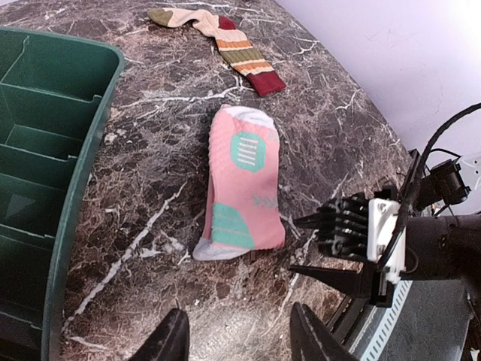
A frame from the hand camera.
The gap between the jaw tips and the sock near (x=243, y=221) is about 6.5 in.
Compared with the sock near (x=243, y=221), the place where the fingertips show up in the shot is lower.
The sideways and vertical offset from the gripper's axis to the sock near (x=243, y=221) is 0.2 in right and 2.1 in down.
